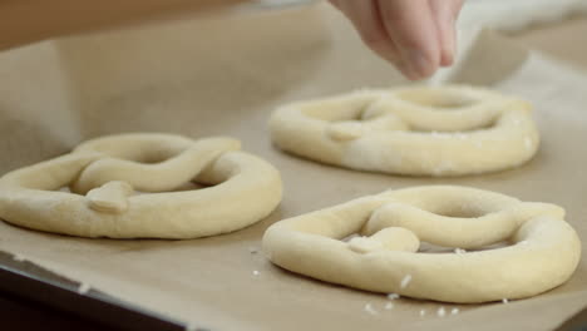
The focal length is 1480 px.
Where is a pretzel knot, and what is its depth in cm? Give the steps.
Pixel: (434, 226)
Opposite edges: (264, 241), (580, 248)
Apparent size = sqrt((580 - 264)^2 + (248 - 241)^2) = 316 px
True size: about 12.5 cm
Distance from the camera = focal length * true size / apparent size = 1480 * 12.5 / 316 = 58.5 cm
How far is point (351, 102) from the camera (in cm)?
79.0
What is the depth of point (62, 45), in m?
0.757
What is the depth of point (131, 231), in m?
0.617
